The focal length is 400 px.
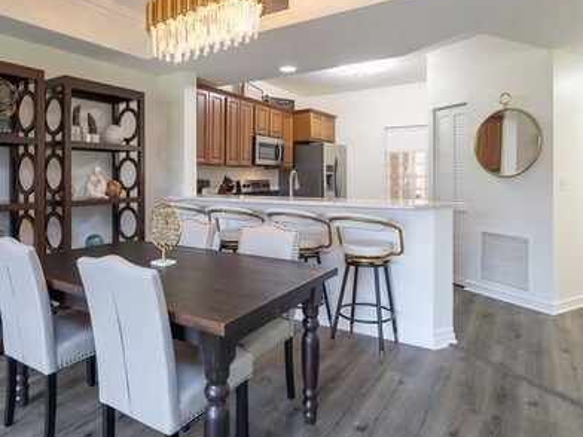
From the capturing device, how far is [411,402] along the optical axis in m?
2.37

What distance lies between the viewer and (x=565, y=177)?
3.93m

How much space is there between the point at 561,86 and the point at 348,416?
3.47 meters

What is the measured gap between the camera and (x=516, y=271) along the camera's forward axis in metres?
4.19

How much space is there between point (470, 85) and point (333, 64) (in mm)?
1583

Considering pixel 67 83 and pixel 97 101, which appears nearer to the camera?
pixel 67 83

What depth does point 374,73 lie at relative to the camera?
18.7 ft

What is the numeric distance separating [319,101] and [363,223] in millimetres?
4678

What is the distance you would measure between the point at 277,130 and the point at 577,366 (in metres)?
4.46

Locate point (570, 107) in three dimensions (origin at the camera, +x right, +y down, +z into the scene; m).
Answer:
(2.57, -1.05, 3.89)

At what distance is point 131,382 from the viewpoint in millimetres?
1489

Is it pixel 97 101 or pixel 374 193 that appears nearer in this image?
pixel 97 101

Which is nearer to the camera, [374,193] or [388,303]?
[388,303]

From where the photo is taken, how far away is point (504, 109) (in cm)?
406

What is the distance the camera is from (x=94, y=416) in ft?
6.89

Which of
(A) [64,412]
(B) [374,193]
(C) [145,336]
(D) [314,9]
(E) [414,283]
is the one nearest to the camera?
(C) [145,336]

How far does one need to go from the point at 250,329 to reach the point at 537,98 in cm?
367

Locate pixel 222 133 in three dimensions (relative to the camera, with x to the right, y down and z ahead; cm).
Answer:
(-89, -109, 495)

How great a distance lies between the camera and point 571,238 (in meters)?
4.03

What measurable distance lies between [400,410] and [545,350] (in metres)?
1.50

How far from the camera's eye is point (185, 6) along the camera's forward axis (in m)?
2.10

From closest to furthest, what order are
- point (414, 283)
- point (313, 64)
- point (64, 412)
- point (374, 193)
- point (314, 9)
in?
1. point (64, 412)
2. point (314, 9)
3. point (414, 283)
4. point (313, 64)
5. point (374, 193)

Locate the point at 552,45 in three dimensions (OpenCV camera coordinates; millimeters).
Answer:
(2226, -1506, 3526)
